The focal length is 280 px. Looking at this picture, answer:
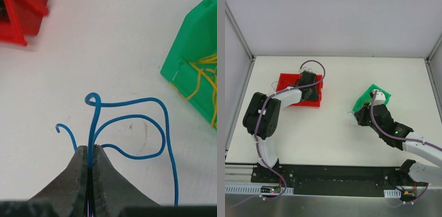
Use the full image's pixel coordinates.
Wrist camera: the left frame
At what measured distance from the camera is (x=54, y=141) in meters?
0.325

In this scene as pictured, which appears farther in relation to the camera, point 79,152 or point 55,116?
point 55,116

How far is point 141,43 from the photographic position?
0.312 metres

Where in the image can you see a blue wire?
(164, 129)

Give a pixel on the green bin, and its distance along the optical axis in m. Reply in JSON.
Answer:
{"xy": [212, 16], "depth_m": 0.219}

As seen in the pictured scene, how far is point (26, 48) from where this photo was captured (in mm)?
375

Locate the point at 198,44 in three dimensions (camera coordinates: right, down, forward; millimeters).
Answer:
(75, -54, 240)

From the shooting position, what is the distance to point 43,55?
36.1cm

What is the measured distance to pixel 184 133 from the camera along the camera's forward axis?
0.273m

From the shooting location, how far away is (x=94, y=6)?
34.8 centimetres

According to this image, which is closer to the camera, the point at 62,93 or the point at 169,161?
the point at 169,161

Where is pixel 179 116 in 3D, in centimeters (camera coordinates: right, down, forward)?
(7.0, 0.8, 27.9)

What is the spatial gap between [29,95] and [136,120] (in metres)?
0.148

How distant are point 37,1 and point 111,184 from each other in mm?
314

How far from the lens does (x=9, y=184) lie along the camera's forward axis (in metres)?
0.335

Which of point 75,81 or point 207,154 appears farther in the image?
point 75,81

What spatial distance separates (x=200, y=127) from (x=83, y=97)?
13.3cm

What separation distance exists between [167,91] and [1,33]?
0.716 ft

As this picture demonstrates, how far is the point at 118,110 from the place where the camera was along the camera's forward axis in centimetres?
30.4
